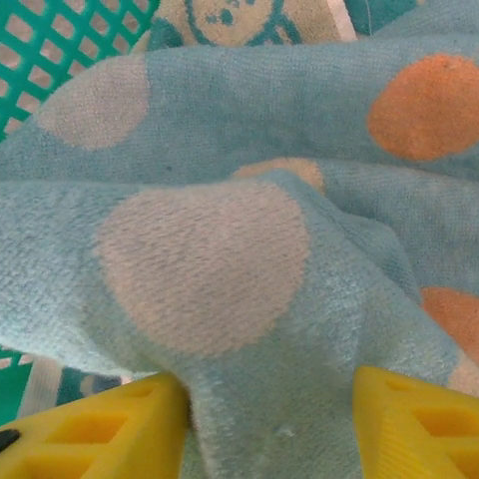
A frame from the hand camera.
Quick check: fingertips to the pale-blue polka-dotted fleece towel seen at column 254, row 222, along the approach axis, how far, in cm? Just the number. 0.8
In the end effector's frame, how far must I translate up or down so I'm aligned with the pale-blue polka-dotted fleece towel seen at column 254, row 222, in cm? up: 3.9
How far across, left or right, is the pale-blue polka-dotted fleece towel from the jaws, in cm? left: 0.3
